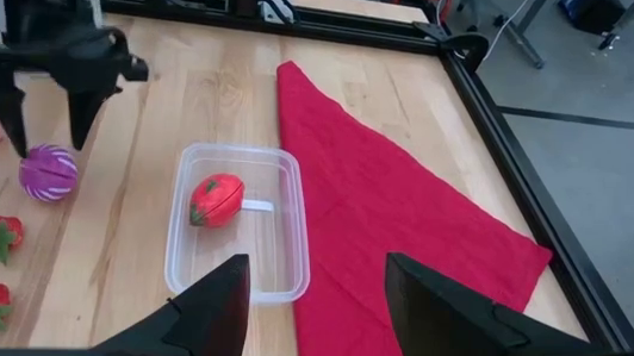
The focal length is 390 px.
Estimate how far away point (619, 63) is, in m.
2.966
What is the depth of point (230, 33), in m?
0.635
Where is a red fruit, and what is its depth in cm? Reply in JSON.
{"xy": [218, 193], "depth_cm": 37.0}
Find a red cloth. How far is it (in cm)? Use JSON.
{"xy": [385, 208], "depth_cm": 45.6}
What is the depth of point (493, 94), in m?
2.372
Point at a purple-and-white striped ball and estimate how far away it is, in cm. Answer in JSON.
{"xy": [48, 173], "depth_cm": 36.4}
